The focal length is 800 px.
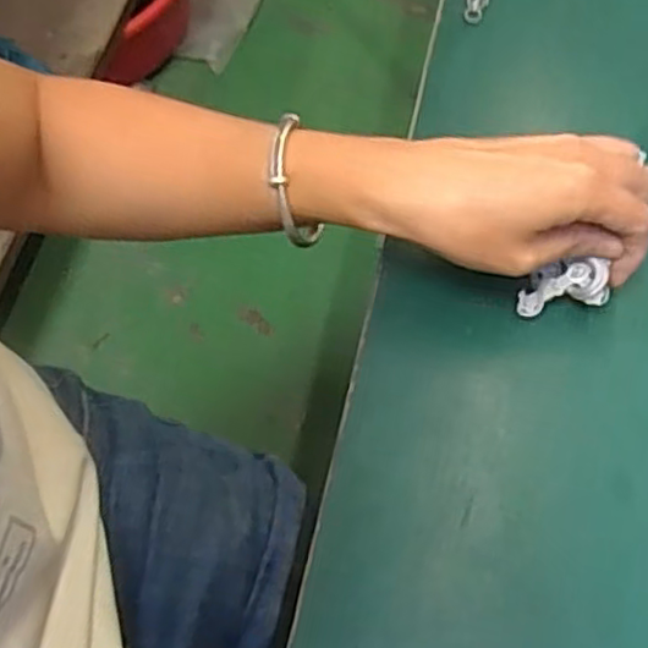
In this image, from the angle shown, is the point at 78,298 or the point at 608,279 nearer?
the point at 608,279

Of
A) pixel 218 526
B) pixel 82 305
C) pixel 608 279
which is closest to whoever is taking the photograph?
pixel 608 279

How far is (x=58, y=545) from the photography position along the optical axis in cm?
34.8

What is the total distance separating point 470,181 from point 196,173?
0.13m

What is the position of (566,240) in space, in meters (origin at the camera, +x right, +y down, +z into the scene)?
(0.108, -0.037, 0.355)

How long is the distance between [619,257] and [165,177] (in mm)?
218

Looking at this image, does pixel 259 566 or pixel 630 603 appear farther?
pixel 259 566

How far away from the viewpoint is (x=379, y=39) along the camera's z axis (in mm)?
1422

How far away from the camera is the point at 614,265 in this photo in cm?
37.4

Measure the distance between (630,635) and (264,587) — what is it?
21.2 centimetres

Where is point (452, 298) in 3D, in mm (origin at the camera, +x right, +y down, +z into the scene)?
(65, -12, 403)

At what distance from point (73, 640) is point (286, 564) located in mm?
128

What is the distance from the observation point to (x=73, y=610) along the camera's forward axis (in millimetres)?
388

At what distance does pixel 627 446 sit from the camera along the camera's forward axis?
369 millimetres

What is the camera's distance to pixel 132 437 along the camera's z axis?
1.585ft

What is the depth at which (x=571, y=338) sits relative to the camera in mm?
394

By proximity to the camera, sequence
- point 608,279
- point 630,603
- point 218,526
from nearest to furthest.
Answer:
point 630,603, point 608,279, point 218,526

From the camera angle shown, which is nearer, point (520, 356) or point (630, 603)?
point (630, 603)

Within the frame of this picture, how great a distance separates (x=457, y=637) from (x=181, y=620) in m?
0.17

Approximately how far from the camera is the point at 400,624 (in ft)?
1.10

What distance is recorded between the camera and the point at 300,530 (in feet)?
1.57

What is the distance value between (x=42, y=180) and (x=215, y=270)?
805 mm

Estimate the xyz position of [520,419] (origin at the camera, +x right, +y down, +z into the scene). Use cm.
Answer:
(9.4, 4.6, 37.8)
